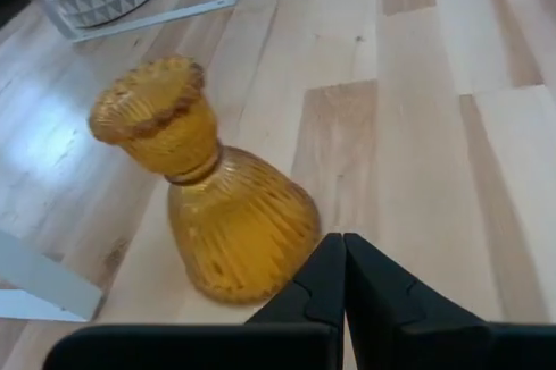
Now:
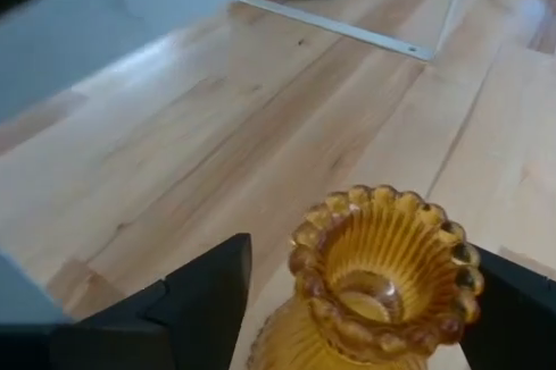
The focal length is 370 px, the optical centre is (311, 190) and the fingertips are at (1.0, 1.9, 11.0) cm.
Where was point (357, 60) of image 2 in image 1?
[181, 32]
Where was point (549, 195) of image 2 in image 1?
[335, 42]
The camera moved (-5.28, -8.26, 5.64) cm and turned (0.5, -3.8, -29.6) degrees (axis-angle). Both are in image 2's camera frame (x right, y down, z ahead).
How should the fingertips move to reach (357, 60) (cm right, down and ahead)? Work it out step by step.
In image 1: (181, 32)
Lens distortion: small
Corrected for the turn = (181, 32) rotated by (-0.5, 3.8, 29.6) degrees = (299, 1)
Parallax in y = 1 - 60 = -59 px
Pixels from centre = 1 - 190 = -189 px
Depth = (focal length * move down - pixels from centre * move ahead) / parallax = (370 * (-8.26) - (-189) * 5.64) / (-59) = (-3056.2 - (-1065.96)) / (-59) = -1990.24 / (-59) = 33.7 cm
Right of the camera = (x - centre x) * depth / focal length = (357 - 311) * 33.7 / 370 = 4.2 cm
Down from the camera = (y - centre y) * depth / focal length = (60 - 190) * 33.7 / 370 = -11.8 cm
From the fingertips = (right, down, depth) - fingertips = (4.2, -11.8, 33.7) - (1.0, 1.9, 11.0) = (3.2, -13.7, 22.7) cm
Between the fingers? no
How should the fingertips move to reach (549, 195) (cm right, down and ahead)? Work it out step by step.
In image 1: (335, 42)
Lens distortion: small
Corrected for the turn = (335, 42) rotated by (-0.5, 3.8, 29.6) degrees = (429, 81)
Parallax in x = 429 - 549 = -120 px
Pixels from centre = 429 - 311 = 118 px
Depth = (focal length * move right - pixels from centre * move ahead) / parallax = (370 * (-5.28) - 118 * 5.64) / (-120) = (-1953.6 - 665.52) / (-120) = -2619.12 / (-120) = 21.8 cm
Right of the camera ≈ 14.2 cm
Down from the camera ≈ 0.3 cm
From the fingertips = (right, down, depth) - fingertips = (14.2, 0.3, 21.8) - (1.0, 1.9, 11.0) = (13.2, -1.6, 10.8) cm
Between the fingers? no
